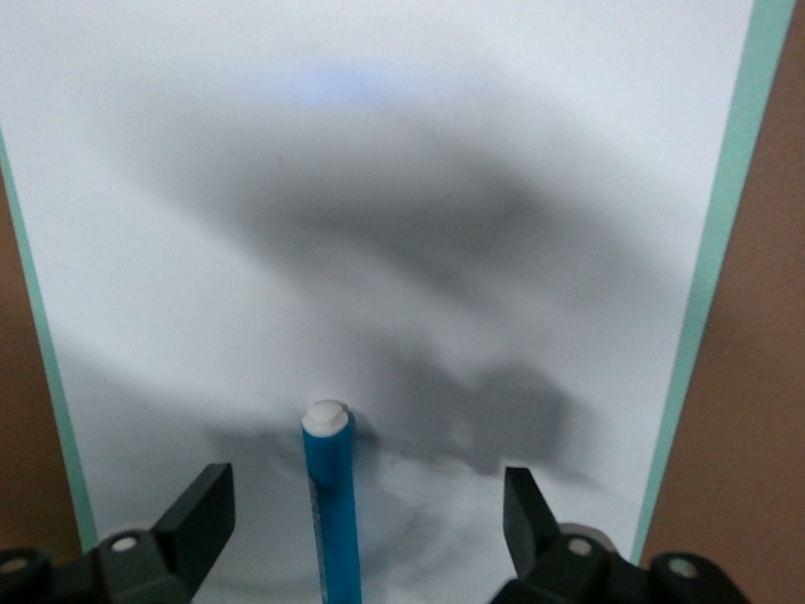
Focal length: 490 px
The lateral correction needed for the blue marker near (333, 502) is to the left.
